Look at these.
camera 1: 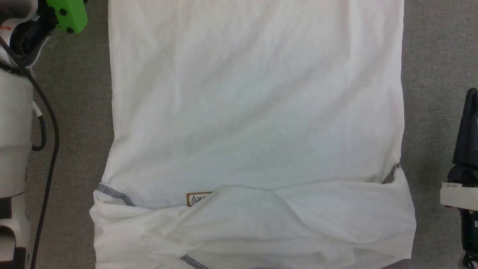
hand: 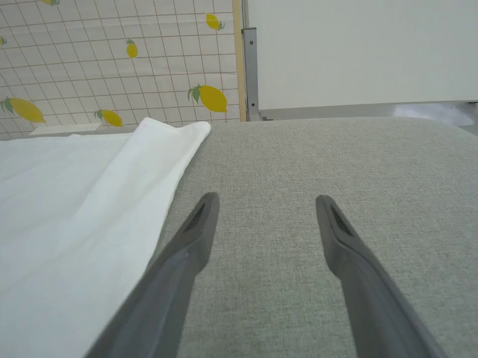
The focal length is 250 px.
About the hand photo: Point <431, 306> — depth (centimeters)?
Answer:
about 11.9 centimetres
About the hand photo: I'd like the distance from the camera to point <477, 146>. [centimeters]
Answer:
about 26.1 centimetres
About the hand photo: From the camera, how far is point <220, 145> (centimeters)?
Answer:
about 26.1 centimetres
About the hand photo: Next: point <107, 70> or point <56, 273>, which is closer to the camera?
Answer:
point <56, 273>
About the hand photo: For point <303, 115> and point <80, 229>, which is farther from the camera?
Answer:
point <303, 115>
